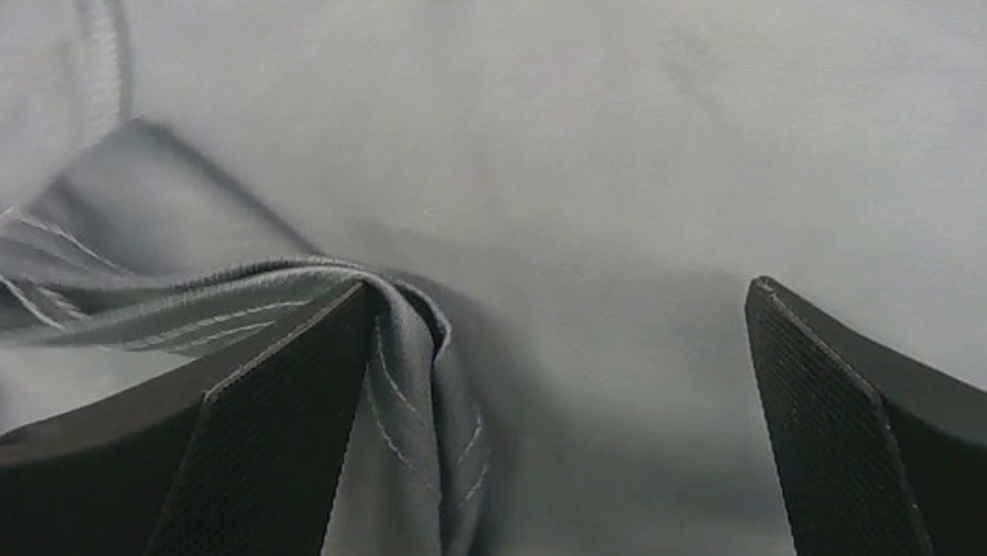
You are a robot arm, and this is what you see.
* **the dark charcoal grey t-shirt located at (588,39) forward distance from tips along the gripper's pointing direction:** 6.0 centimetres
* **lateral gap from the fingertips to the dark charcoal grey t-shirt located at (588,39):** Right by 0.8 centimetres
